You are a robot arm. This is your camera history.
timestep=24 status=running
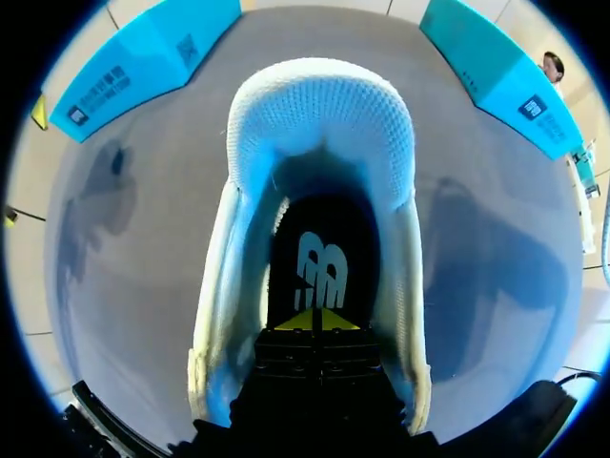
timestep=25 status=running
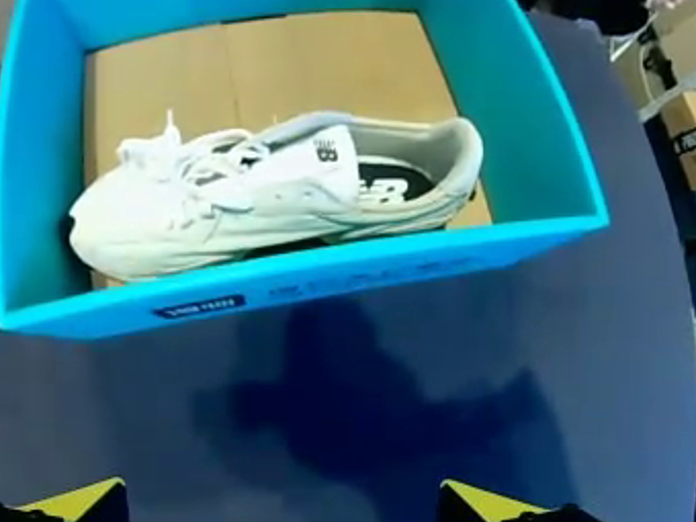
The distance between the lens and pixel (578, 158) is 0.262 m.
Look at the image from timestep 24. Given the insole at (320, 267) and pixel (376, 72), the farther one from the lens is pixel (376, 72).
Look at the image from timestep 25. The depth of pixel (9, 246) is 0.186 m.
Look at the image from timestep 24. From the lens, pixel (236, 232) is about 0.063 m away.
